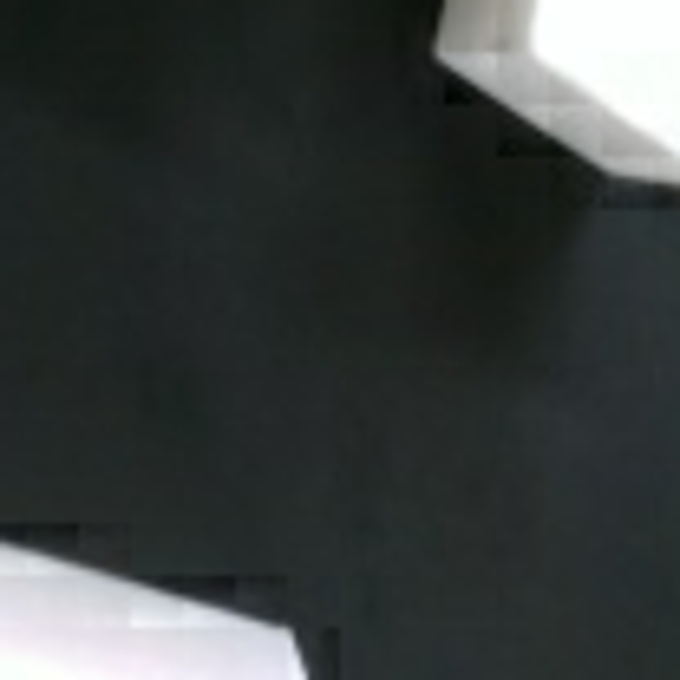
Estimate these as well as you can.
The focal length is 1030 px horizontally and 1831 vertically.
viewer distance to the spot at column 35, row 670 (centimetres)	12
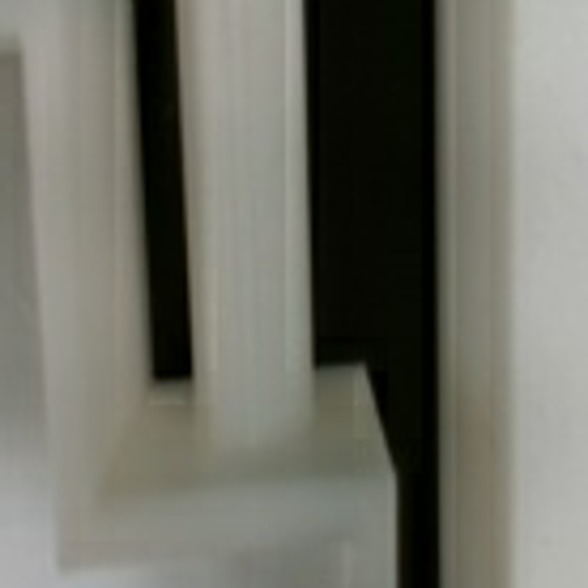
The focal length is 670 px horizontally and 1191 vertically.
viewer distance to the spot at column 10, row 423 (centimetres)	9
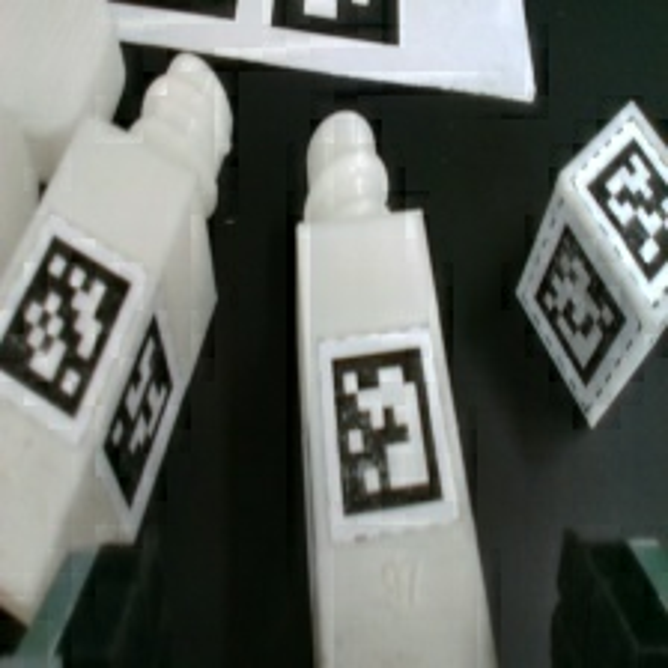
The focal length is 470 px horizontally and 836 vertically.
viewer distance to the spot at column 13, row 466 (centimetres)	9
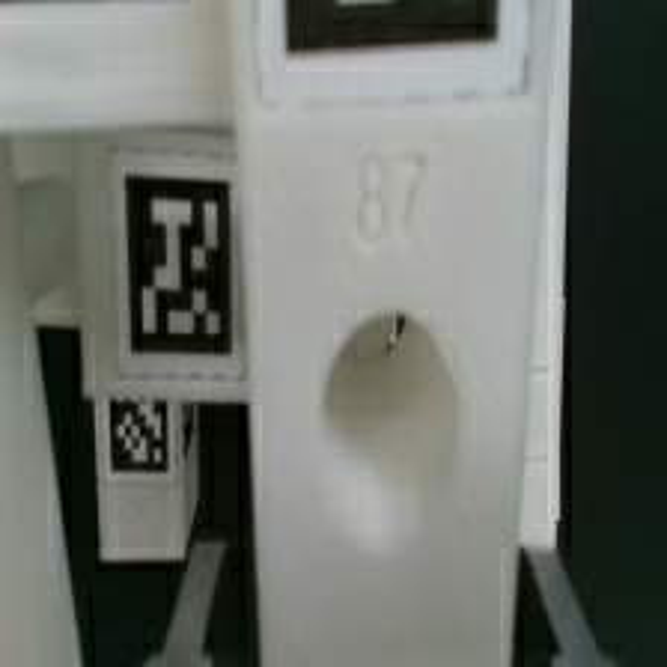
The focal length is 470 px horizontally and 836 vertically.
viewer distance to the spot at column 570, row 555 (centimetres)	22
